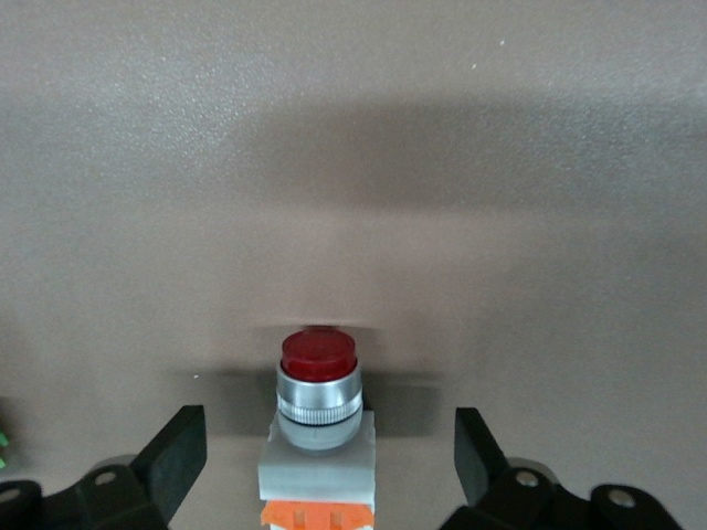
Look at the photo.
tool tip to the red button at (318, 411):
4.0 centimetres.
